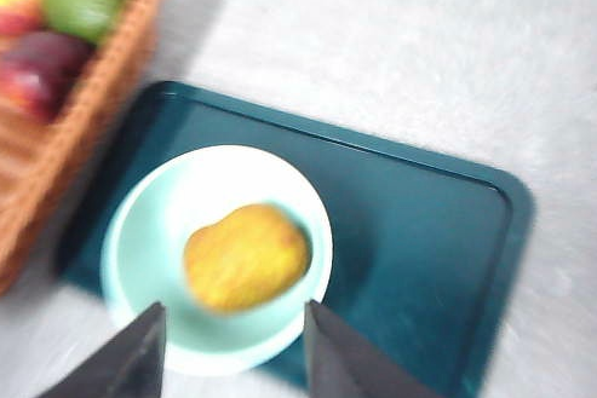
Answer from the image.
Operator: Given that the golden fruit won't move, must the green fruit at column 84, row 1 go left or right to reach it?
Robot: right
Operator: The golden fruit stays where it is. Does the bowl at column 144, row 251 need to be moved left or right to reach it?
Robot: right
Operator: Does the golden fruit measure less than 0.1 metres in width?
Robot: yes
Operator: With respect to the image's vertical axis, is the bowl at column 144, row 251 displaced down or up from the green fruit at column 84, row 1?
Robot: down
